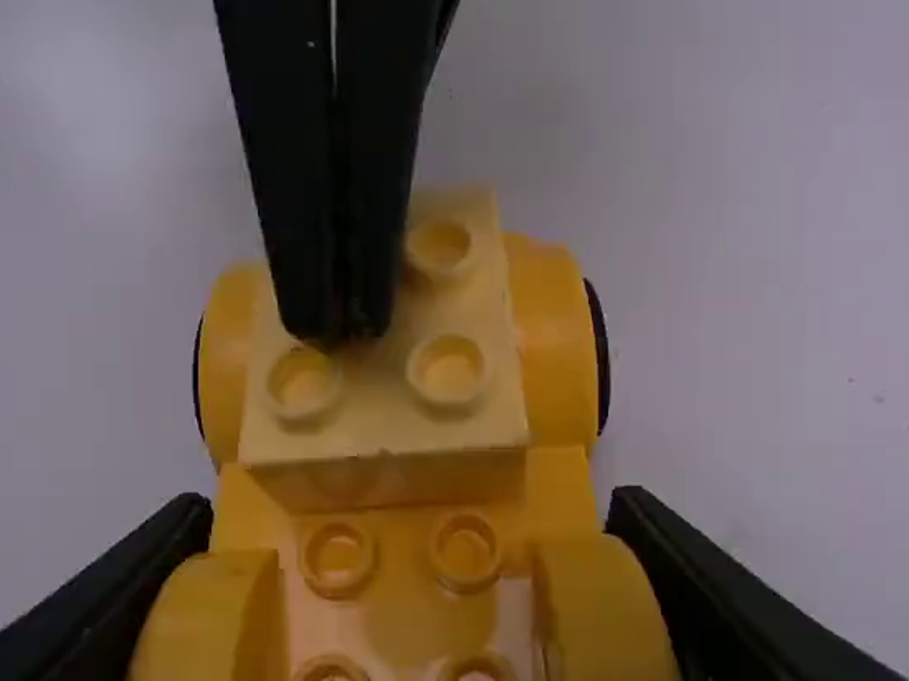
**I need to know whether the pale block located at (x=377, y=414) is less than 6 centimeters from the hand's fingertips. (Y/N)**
Y.

